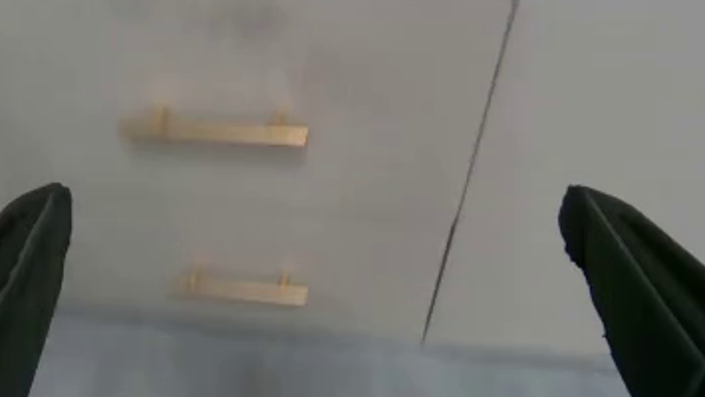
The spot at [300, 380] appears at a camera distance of 775 mm.
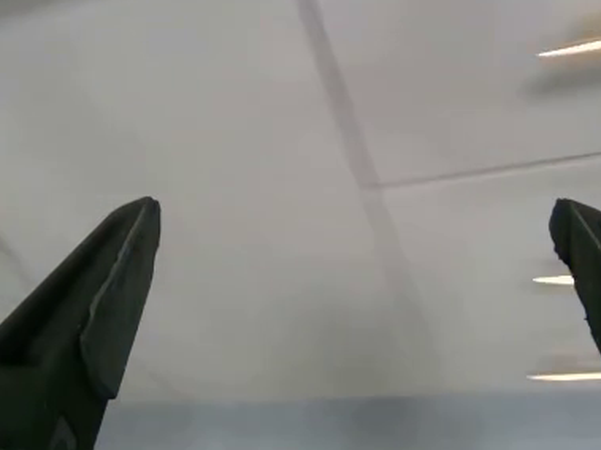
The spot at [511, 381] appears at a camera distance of 649 mm.
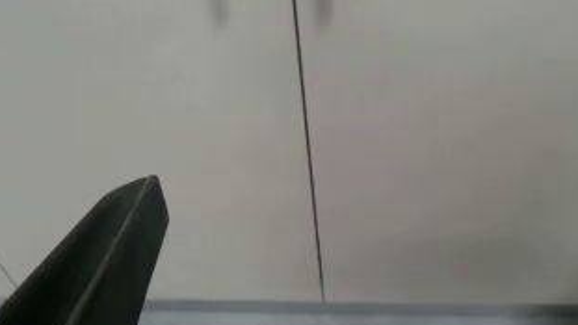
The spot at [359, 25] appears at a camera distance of 479 mm.
